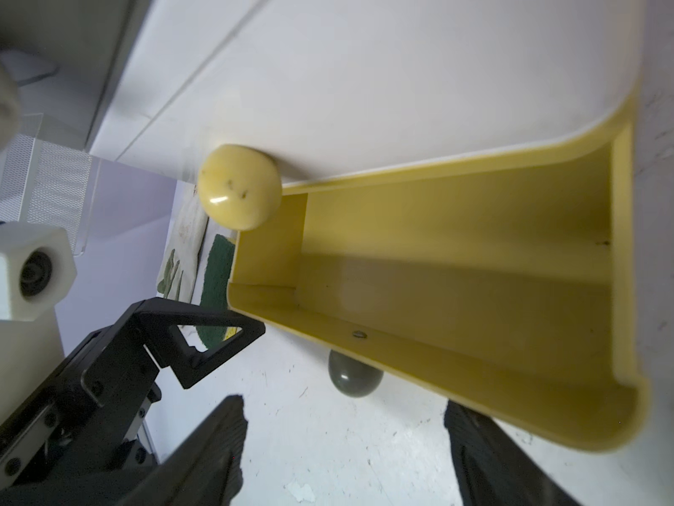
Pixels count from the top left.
The distance from the camera to point (169, 158) exceeds that to point (55, 64) by 0.061 meters.
The distance from the camera to point (191, 400) exceeds that to point (349, 50) by 0.338 meters.
The distance from the camera to the drawer at (468, 285) exceeds that to point (44, 97) by 0.055 meters.
The distance separating point (191, 400) and the drawer at (468, 285) is roughly 0.392 meters.
Going straight from point (349, 50) to point (169, 158) covers 0.108 meters.
Relative to the camera, point (14, 445) sits at a depth of 0.124 meters.
Point (448, 263) sits 0.144 meters from the camera.
The actual distance between point (14, 445) and point (55, 64) is close to 0.150 meters.
